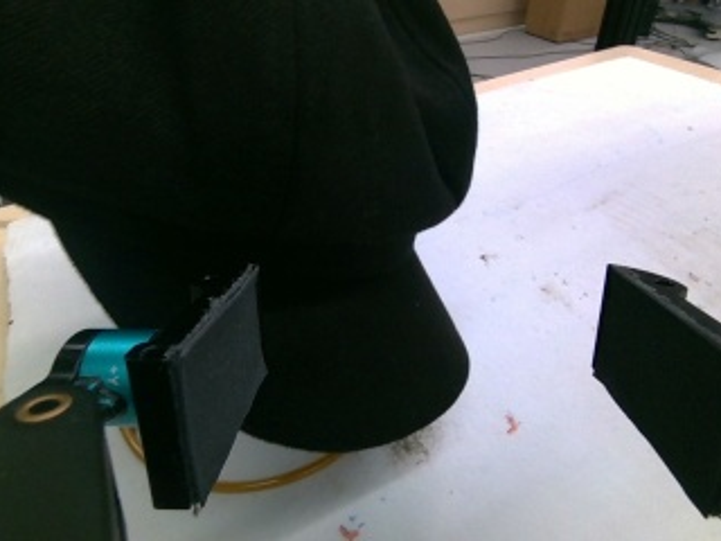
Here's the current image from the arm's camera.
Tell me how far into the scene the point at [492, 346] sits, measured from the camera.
296 millimetres
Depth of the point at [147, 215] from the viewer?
114 millimetres
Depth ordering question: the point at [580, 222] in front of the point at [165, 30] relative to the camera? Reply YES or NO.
NO
